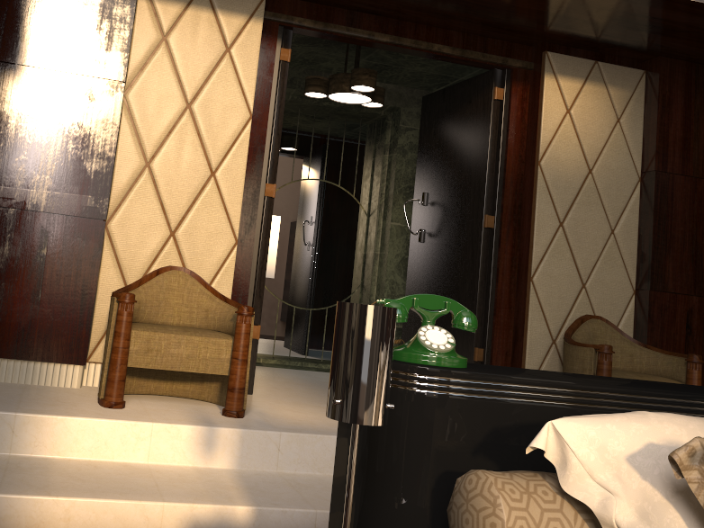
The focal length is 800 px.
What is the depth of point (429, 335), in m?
1.486
